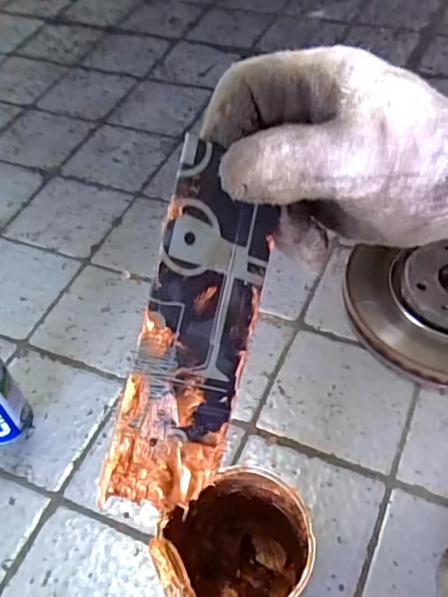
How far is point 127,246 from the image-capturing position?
0.780 m

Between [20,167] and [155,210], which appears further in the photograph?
[20,167]

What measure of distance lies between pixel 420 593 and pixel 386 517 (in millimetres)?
73

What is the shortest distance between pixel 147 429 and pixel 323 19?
1.116 meters

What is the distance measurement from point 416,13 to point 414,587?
3.719 ft

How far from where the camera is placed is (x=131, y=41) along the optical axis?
1.187 metres

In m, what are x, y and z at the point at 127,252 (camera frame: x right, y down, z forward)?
(-0.138, -0.060, 0.769)

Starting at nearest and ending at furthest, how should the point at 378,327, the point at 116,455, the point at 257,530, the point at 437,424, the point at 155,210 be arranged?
the point at 116,455
the point at 257,530
the point at 437,424
the point at 378,327
the point at 155,210

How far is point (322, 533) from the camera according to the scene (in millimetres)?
491

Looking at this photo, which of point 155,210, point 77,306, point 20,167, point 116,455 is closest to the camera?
point 116,455

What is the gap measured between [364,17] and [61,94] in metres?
0.613

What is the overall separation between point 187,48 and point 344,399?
2.762ft

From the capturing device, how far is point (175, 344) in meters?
0.238

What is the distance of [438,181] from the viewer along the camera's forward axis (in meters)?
0.255

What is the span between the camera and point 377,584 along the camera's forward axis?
1.515ft

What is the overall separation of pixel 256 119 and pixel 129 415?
0.146 m

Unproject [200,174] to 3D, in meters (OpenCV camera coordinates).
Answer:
(-0.011, -0.052, 0.246)

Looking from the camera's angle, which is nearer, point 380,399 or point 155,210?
point 380,399

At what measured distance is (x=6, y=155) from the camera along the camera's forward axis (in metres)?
0.936

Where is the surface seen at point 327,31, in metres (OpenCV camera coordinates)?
(0.193, -0.495, 1.123)

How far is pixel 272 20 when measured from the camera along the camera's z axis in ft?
3.848

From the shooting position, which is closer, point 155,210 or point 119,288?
point 119,288

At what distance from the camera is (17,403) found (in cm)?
54.0
